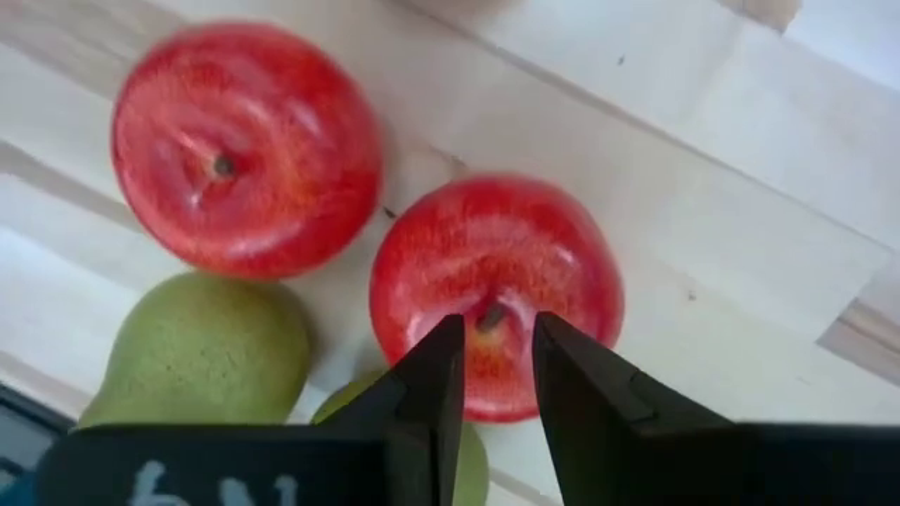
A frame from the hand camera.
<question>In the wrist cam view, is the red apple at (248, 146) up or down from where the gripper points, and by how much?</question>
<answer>0.040 metres up</answer>
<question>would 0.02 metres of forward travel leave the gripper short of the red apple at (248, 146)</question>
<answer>yes</answer>
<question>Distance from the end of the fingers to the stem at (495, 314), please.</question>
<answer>roughly 0.017 metres</answer>
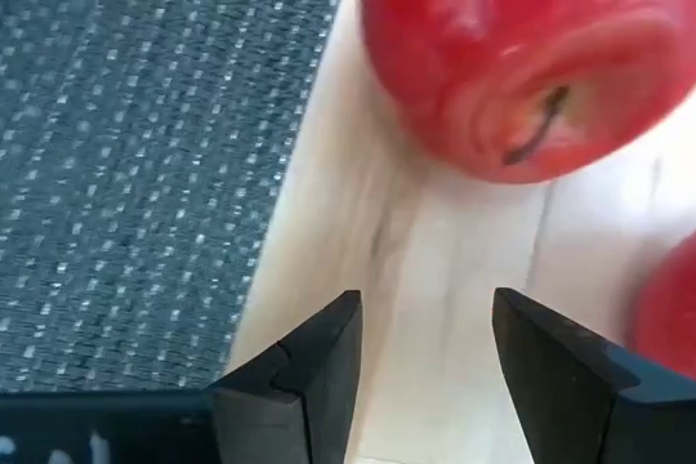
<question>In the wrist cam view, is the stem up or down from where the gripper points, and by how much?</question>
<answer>0.051 metres up</answer>
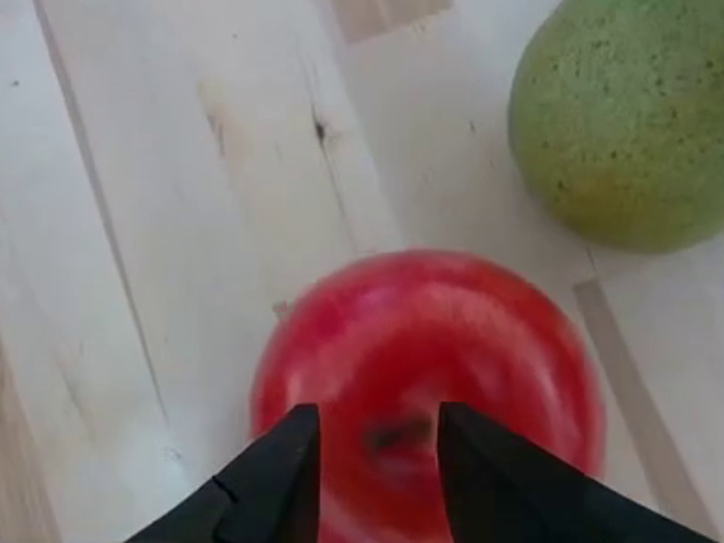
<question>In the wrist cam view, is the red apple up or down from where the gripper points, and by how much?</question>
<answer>0.011 metres up</answer>
